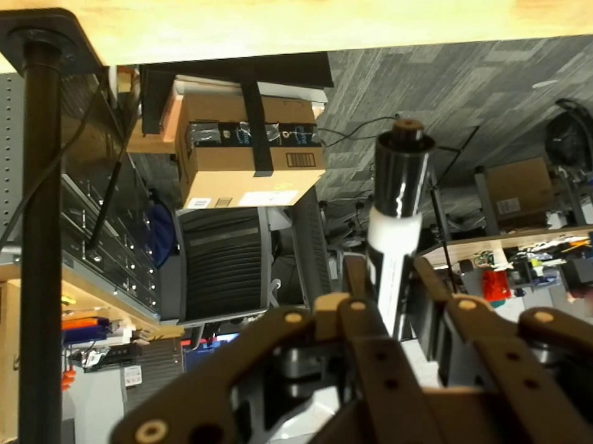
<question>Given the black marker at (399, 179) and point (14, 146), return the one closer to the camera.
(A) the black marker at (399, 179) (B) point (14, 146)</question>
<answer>A</answer>
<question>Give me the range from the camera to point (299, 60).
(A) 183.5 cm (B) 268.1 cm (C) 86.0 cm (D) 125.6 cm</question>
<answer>D</answer>
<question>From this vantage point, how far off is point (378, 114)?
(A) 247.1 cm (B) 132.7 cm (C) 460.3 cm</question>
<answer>A</answer>
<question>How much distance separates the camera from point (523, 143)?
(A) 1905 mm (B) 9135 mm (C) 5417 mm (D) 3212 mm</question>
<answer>D</answer>
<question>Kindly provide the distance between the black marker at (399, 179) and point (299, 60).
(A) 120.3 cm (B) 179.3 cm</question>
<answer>A</answer>
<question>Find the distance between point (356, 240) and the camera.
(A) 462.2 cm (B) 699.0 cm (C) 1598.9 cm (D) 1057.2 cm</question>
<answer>A</answer>
